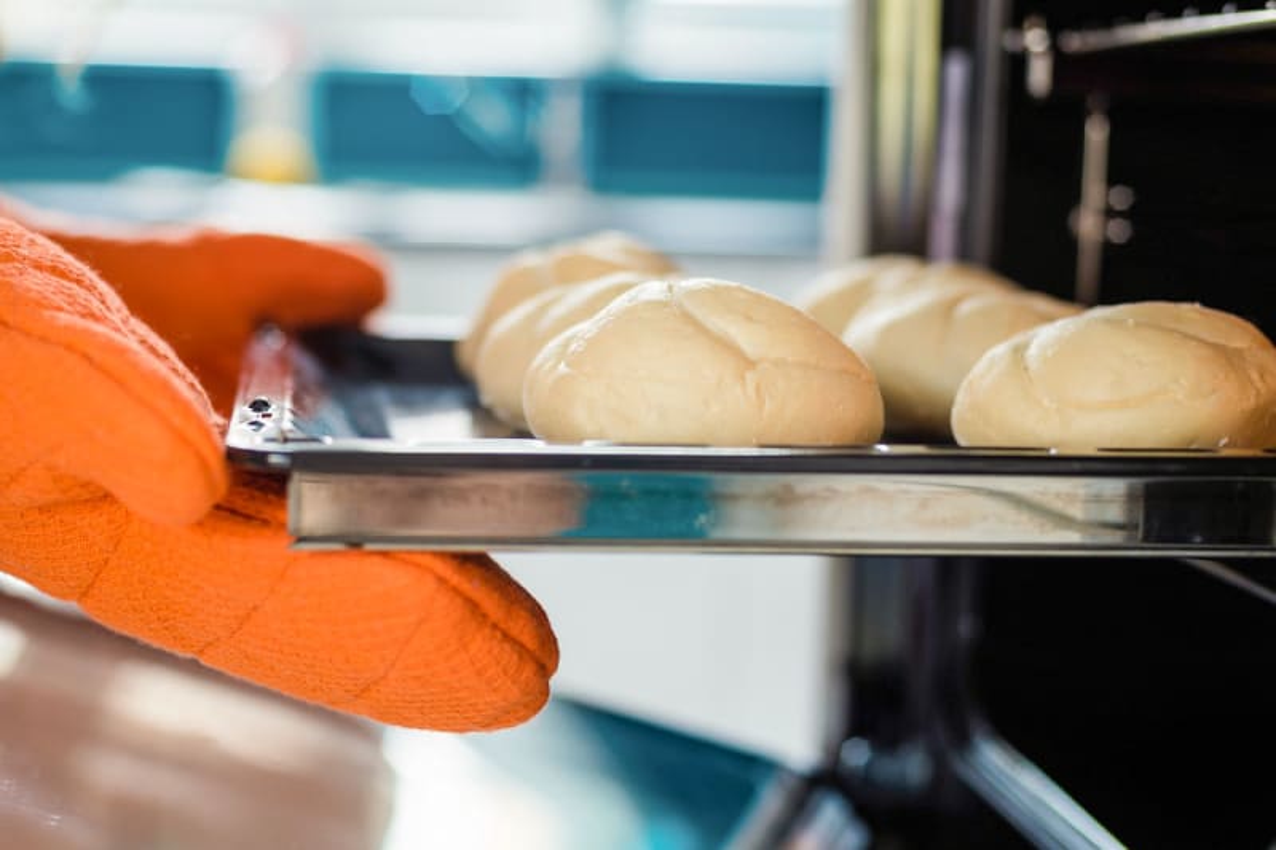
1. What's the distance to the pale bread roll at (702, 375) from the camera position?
Maybe 0.63 m.
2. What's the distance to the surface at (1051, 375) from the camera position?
Maybe 0.64 m.
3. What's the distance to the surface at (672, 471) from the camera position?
Maybe 0.58 m.
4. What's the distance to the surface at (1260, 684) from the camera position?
Maybe 0.82 m.
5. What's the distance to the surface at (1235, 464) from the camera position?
Maybe 0.59 m.
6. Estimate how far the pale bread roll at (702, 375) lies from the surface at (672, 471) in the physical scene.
It comes to 0.05 m.
